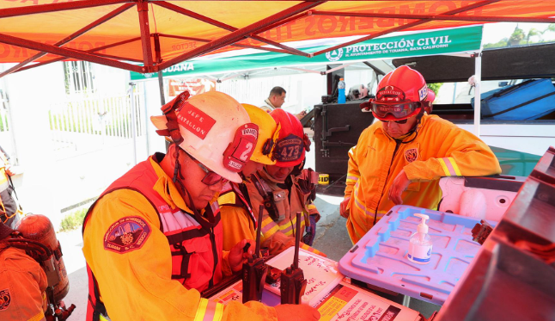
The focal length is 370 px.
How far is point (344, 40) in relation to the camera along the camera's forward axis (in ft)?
19.9

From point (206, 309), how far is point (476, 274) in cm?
101

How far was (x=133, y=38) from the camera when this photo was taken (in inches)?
145

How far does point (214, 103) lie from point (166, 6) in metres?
1.16

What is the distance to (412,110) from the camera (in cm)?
338

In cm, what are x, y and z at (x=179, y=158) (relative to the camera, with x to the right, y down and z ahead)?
(-48, -1, 170)

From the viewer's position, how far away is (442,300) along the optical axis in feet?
6.60

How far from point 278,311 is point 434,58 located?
288 inches

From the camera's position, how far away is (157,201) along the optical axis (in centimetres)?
157

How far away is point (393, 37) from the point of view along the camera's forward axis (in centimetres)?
511

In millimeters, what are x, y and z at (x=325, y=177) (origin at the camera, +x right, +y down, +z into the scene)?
(779, 330, 7166)

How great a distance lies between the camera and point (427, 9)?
11.2 feet

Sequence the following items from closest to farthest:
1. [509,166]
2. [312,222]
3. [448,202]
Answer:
[448,202], [312,222], [509,166]

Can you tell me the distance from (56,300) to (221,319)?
1429 millimetres

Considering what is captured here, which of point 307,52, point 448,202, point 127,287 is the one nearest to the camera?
point 127,287

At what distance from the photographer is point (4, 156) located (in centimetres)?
385

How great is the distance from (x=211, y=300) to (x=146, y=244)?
388mm

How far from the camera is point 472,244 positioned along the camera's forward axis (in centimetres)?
257

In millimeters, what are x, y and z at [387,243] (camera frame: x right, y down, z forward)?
(649, 525, 2516)

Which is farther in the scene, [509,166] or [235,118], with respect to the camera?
[509,166]

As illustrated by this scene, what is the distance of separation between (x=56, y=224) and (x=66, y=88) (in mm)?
3281

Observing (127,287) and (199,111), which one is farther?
(199,111)

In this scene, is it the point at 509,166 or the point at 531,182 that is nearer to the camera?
the point at 531,182
